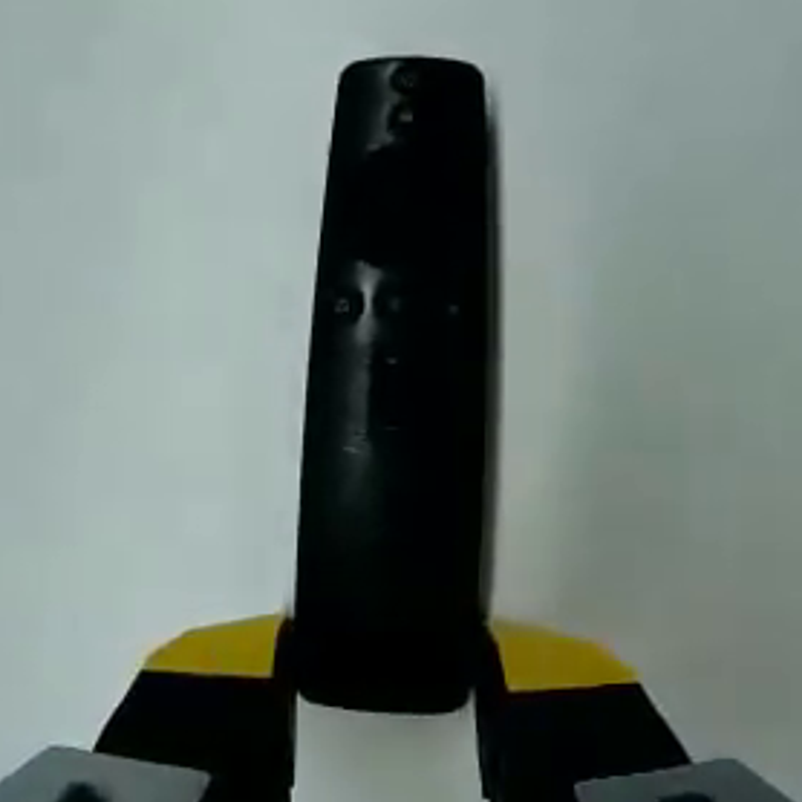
In camera coordinates, the long black remote @ (396, 419) has a depth of 5in.
